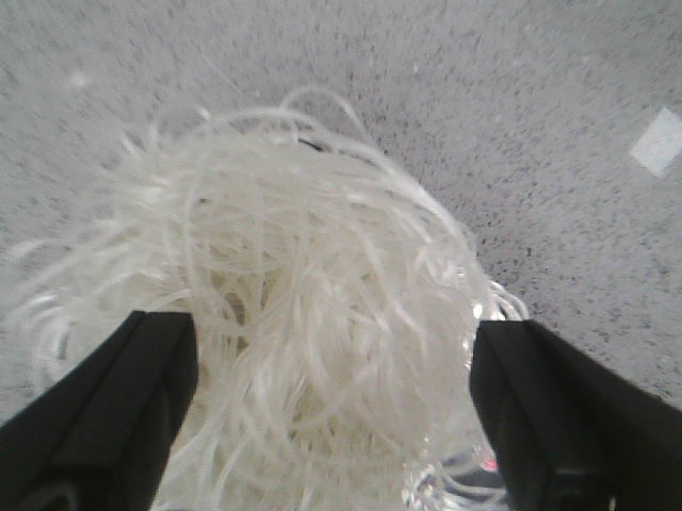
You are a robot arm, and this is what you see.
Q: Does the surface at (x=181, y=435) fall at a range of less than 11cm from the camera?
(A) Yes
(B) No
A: (B)
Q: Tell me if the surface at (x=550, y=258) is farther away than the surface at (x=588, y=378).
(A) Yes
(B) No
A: (A)
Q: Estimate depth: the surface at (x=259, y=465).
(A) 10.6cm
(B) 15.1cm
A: (B)
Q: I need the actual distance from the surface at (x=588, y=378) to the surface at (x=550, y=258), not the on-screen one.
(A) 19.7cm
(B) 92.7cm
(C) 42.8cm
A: (A)
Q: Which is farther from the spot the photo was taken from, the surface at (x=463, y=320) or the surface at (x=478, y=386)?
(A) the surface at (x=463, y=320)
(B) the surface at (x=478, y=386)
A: (A)
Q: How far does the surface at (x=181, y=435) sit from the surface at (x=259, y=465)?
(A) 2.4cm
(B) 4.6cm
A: (A)
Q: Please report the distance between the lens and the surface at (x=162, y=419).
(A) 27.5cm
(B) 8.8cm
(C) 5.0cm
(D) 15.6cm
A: (B)
